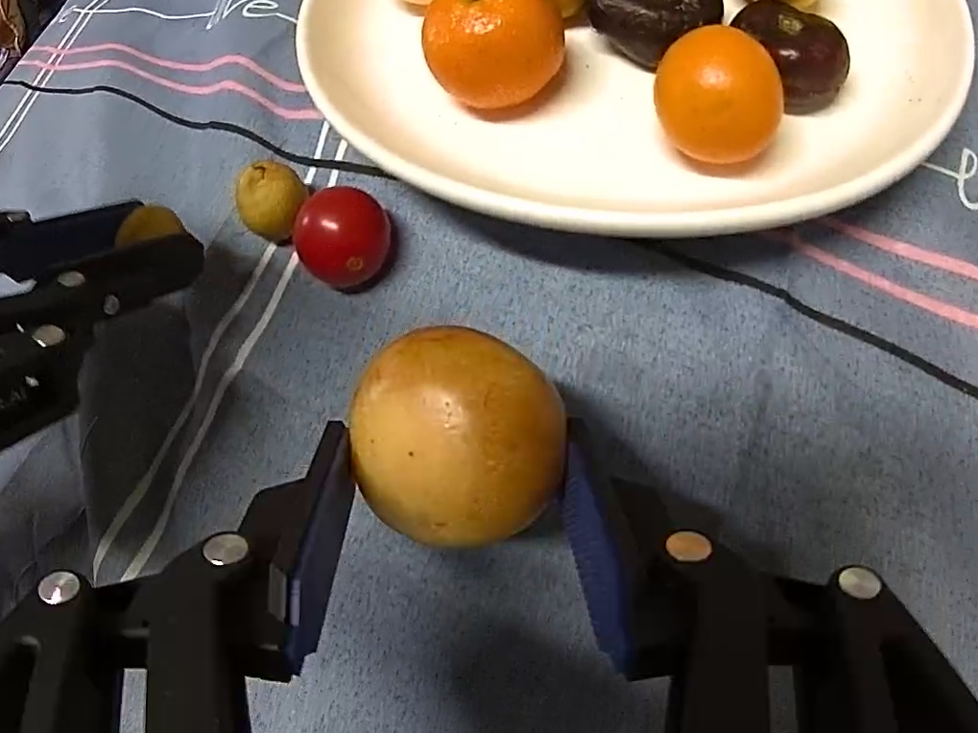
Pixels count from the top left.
Quick check: width of the large round tan fruit located at (454, 420)?
Answer:
approx. 0.041 meters
The large round tan fruit located at (454, 420) or the white plate, farther from camera?
Answer:
the white plate
How much distance separates the camera from the red tomato located at (342, 234)?
Answer:
approx. 0.171 meters
Before the grasp: does the red tomato located at (342, 234) fit within a 0.049 meters grip aperture?
Answer:
yes
